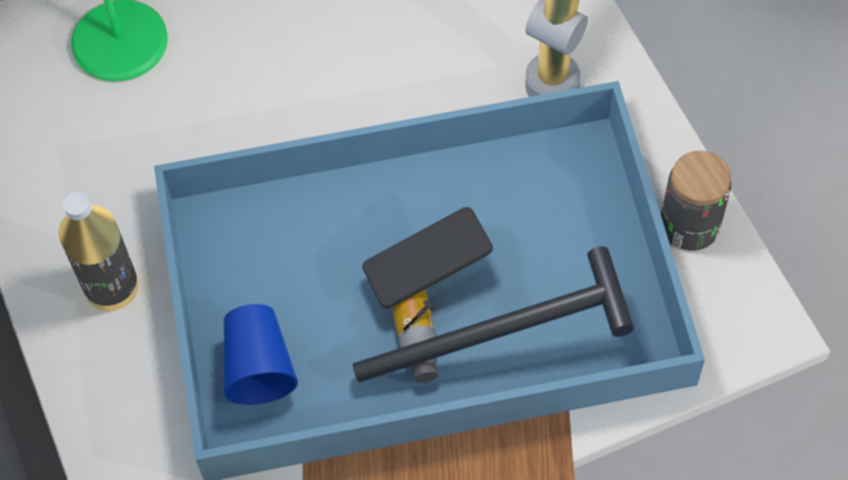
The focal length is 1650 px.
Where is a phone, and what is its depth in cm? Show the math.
Position in the image: (427, 257)
Opposite edges: (372, 287), (482, 227)
Apparent size = √((482 - 372)² + (287 - 227)²) = 125 px
Real size ≈ 15.2 cm
Distance = focal length · real size / apparent size = 1650 · 15.2 / 125 = 200.6 cm
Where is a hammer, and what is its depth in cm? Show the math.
Position in the image: (514, 322)
Opposite edges: (355, 376), (620, 288)
Apparent size = √((620 - 355)² + (376 - 288)²) = 279 px
Real size ≈ 33.0 cm
Distance = focal length · real size / apparent size = 1650 · 33.0 / 279 = 195.2 cm
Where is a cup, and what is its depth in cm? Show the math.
Position in the image: (256, 357)
Opposite edges: (261, 304), (261, 403)
Apparent size = 403 - 304 = 99 px
Real size ≈ 12.1 cm
Distance = focal length · real size / apparent size = 1650 · 12.1 / 99 = 201.7 cm
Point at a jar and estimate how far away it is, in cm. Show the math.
Position in the image: (696, 200)
Opposite edges: (665, 193), (725, 208)
Apparent size = √((725 - 665)² + (208 - 193)²) = 62 px
Real size ≈ 7.4 cm
Distance = focal length · real size / apparent size = 1650 · 7.4 / 62 = 196.9 cm
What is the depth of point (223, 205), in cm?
212.7
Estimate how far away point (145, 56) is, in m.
2.223
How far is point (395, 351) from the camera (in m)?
1.968
